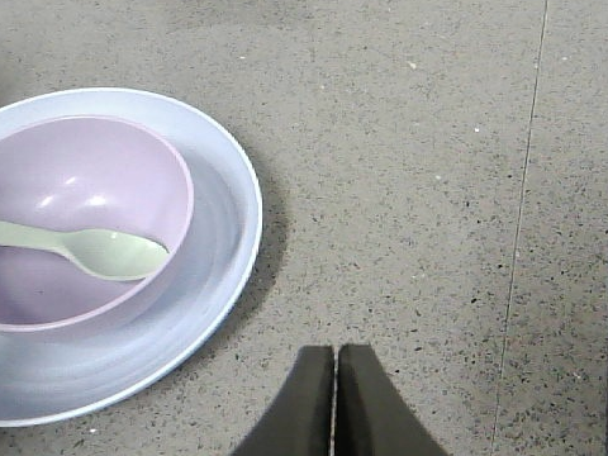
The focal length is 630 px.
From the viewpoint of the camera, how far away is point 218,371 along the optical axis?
1.103ft

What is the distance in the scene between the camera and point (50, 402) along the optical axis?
311 millimetres

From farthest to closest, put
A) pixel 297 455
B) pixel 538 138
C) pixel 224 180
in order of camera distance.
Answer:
1. pixel 538 138
2. pixel 224 180
3. pixel 297 455

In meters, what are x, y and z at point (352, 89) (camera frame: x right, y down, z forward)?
(0.037, -0.104, 0.468)

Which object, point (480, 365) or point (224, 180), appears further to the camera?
point (224, 180)

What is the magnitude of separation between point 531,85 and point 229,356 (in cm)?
29.6

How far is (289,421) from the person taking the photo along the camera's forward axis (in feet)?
0.29

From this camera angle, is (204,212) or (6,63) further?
(6,63)

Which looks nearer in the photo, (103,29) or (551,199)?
(551,199)

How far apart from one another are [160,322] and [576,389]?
22.1cm

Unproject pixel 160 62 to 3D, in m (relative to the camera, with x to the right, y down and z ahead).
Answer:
(-0.112, -0.129, 0.502)

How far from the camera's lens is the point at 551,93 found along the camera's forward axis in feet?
1.49

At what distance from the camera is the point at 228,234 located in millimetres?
373

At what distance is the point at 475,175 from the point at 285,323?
0.532ft

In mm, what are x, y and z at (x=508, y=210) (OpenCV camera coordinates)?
(129, -11, 390)

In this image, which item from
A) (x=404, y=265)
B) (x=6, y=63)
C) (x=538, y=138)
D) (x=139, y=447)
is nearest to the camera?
(x=139, y=447)

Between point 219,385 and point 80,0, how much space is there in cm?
39.4

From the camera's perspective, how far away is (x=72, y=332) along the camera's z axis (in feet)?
0.98

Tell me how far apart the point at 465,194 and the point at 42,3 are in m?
0.41

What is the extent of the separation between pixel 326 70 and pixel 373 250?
0.17 metres

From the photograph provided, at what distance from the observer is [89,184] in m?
0.40

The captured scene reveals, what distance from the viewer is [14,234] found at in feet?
1.11

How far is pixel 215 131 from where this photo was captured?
16.19 inches
